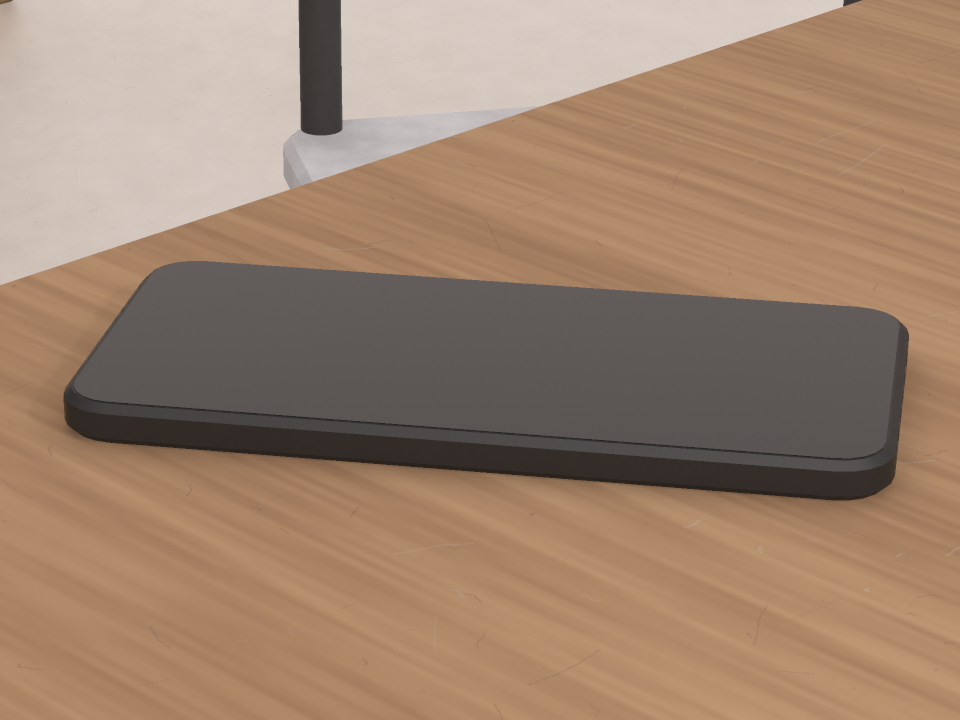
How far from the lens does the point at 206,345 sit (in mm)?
593

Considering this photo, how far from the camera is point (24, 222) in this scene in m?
3.16

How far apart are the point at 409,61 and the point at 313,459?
3.11m

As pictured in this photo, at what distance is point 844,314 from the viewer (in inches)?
23.99

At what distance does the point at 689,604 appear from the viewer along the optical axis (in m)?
0.52

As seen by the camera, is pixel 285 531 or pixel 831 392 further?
pixel 831 392

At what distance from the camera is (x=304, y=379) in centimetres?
57.9

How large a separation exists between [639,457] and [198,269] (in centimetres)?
12.1

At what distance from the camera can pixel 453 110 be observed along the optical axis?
3.49 m

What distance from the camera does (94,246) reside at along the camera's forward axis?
122.01 inches

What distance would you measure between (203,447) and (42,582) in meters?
0.06

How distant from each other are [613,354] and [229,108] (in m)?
2.93

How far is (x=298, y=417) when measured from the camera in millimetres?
564

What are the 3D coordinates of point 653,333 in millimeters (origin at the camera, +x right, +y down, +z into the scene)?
(34, -5, 600)

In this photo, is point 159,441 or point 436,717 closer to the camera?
point 436,717

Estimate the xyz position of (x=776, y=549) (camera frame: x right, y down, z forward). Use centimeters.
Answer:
(5.2, 3.3, 53.4)
